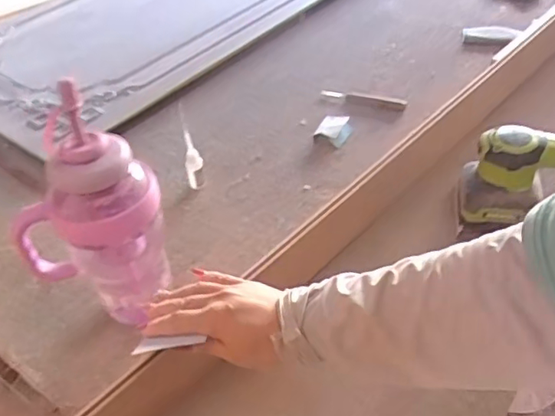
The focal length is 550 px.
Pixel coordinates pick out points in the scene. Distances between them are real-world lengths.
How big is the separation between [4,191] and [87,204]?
0.389 m

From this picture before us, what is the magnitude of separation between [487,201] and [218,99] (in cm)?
51.3

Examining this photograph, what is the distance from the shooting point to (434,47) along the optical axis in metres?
1.157

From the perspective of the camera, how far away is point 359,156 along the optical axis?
90.4cm

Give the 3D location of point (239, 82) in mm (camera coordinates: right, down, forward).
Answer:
(-71, -237, 1053)

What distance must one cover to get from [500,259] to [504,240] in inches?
0.50

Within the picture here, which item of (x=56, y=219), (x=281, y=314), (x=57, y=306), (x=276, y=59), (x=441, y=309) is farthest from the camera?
(x=276, y=59)

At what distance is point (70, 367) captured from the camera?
2.042 feet

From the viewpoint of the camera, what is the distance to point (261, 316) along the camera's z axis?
45.8 centimetres

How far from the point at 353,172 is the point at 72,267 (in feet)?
1.477

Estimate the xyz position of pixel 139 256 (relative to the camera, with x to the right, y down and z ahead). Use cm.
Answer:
(-15.2, 5.4, 61.5)

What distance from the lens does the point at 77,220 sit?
52.9 centimetres

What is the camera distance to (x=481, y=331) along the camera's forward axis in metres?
0.376

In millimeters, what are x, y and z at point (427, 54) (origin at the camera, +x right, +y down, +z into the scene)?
(307, -315, 1138)

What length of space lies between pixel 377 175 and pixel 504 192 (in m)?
0.160

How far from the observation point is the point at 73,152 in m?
0.506

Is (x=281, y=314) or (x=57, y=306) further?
(x=57, y=306)

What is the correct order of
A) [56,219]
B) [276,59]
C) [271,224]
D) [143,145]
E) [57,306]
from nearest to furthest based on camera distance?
1. [56,219]
2. [57,306]
3. [271,224]
4. [143,145]
5. [276,59]

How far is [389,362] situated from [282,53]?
0.808m

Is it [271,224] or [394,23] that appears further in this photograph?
[394,23]

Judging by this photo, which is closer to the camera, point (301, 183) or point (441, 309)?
point (441, 309)

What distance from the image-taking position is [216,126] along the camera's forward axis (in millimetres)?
945

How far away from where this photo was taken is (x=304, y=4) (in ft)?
4.678
